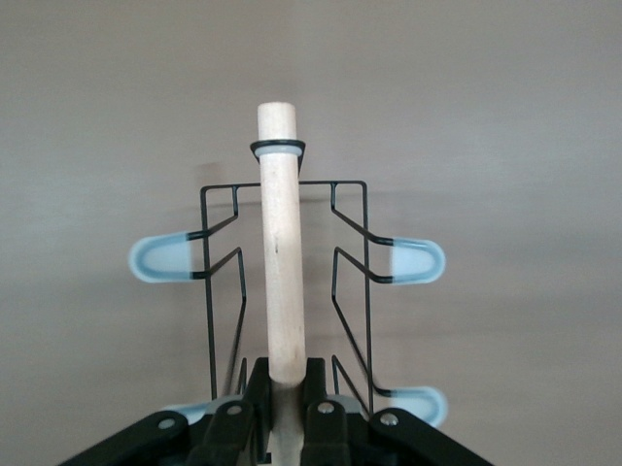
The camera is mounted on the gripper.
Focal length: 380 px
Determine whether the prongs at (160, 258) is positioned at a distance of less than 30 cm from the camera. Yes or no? yes
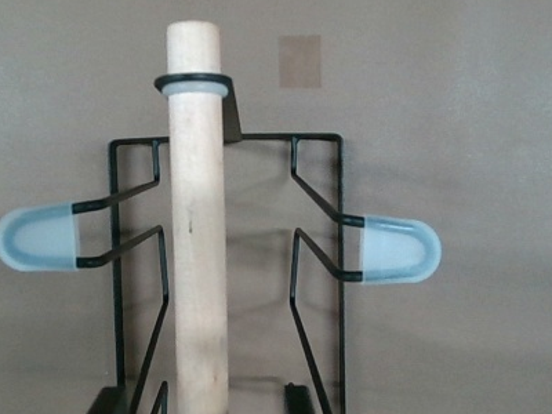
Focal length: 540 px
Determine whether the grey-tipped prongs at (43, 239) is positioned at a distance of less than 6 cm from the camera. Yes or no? no
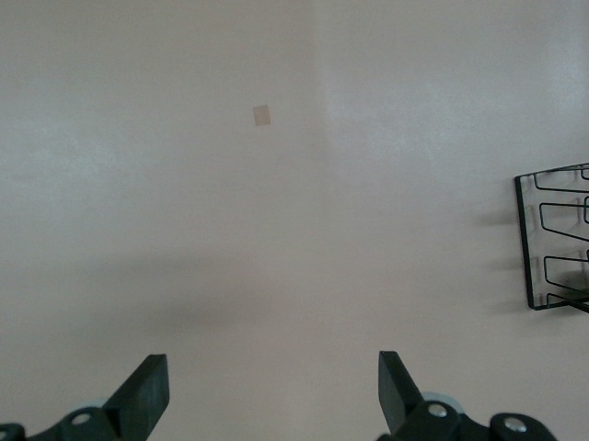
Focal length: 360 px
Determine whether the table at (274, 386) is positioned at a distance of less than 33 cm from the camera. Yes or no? no
